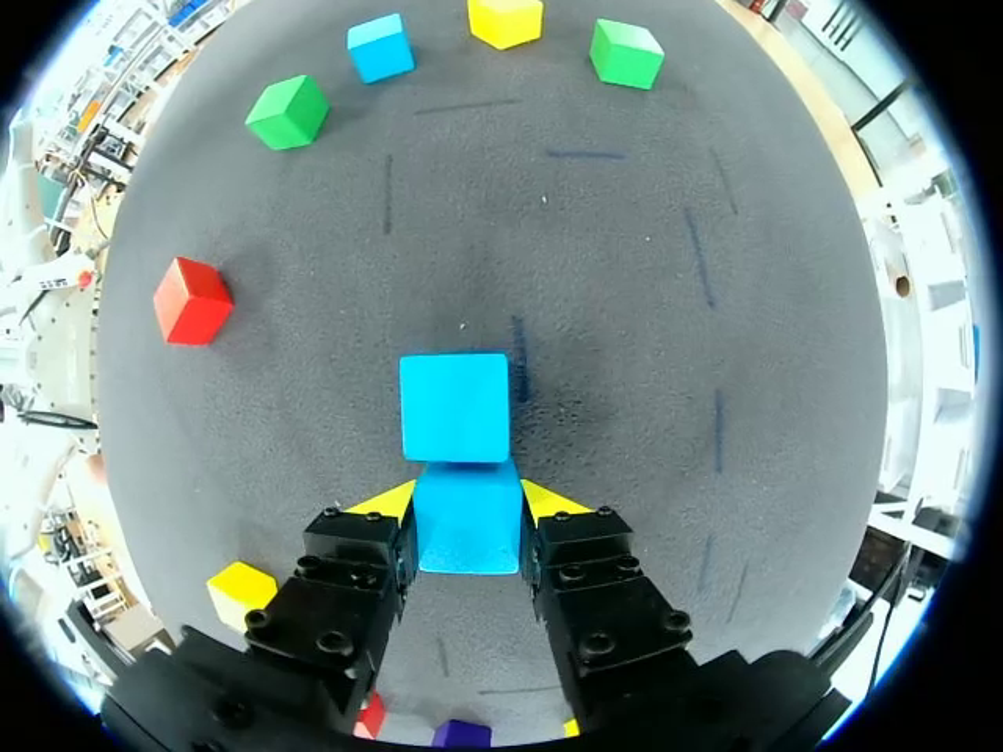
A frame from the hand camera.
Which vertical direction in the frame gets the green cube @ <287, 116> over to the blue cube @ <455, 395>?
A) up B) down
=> B) down
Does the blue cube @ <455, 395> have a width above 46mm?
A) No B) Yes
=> A) No
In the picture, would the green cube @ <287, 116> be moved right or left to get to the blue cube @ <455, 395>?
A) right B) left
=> A) right
